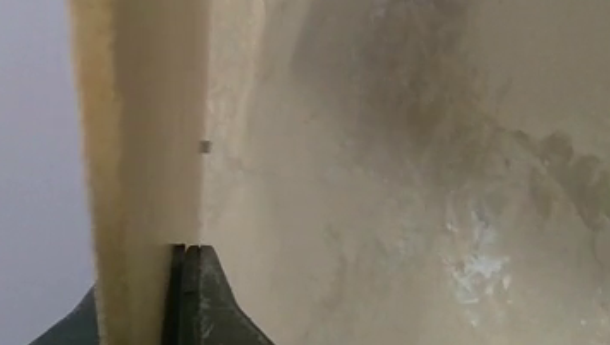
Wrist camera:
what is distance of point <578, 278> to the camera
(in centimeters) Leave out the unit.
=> 42.1
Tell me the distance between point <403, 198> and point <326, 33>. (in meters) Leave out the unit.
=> 0.139
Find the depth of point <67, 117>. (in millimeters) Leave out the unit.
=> 654
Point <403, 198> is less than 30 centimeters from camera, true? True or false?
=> false
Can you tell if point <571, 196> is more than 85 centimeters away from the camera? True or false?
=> false
